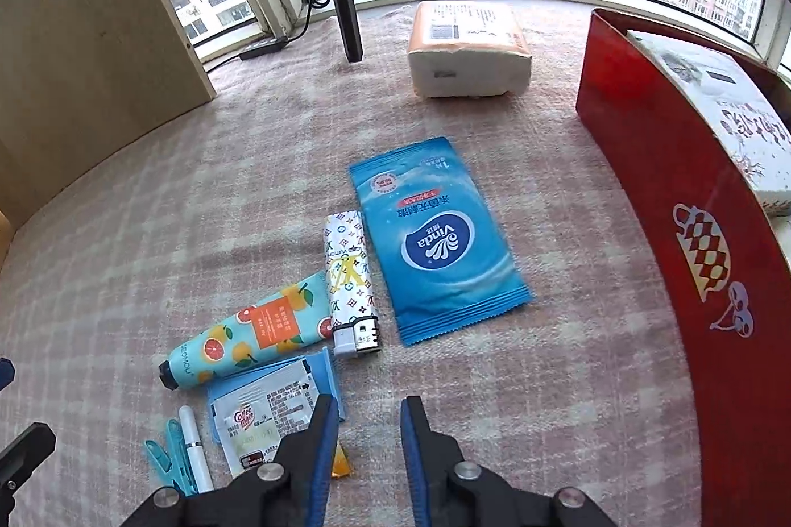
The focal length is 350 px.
Using depth, how far is the flat blue packet at (325, 376) from the wrapped tissue pack at (467, 49)? Tell me briefly.
=> Roughly 21.9 centimeters in a straight line.
Let me check the distance from the white stick at (195, 450) to the blue Vinda wipes pack at (439, 243). Tell me briefly.
=> ~17.5 centimeters
Report the depth value at the flat blue packet at (325, 376). Tell me briefly.
=> 16.7 centimeters or so.
How distant is the fruit-print tube at (248, 336) from the Coffee-mate sachet at (265, 424)? Tell me briefly.
=> roughly 4.7 centimeters
